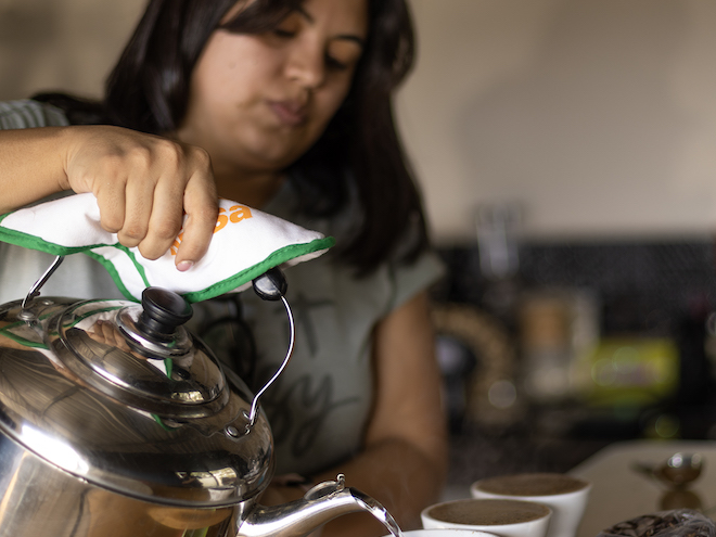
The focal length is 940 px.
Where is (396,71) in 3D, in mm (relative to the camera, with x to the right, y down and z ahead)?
(55, -278, 1329)

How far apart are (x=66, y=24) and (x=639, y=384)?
81.9 inches

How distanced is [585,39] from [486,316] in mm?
807

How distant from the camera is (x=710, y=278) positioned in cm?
241

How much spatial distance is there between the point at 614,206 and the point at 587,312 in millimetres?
301

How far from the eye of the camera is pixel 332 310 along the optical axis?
1.26 metres

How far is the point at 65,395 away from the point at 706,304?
82.2 inches

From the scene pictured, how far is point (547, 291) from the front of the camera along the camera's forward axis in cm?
260

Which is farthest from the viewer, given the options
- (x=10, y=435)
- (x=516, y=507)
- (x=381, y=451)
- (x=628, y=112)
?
(x=628, y=112)

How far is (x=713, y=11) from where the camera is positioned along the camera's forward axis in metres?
2.40

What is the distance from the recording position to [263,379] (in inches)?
45.6

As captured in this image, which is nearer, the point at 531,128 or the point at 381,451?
the point at 381,451

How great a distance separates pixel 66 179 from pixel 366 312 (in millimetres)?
636

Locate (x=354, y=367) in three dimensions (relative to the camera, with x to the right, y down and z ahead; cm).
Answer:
(0, 13, 125)

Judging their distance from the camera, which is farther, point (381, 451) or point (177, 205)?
point (381, 451)

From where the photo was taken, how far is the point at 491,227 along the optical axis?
2.66m

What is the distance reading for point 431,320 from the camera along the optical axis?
4.68 ft

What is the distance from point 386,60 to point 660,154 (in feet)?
4.56

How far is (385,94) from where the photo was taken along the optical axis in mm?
1326

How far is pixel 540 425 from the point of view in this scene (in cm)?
224

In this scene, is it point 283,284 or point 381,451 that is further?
point 381,451

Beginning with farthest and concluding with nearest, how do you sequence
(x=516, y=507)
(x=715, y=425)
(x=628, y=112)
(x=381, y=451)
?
(x=628, y=112) → (x=715, y=425) → (x=381, y=451) → (x=516, y=507)

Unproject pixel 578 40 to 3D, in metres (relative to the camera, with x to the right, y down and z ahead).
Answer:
(0.61, -0.63, 2.56)
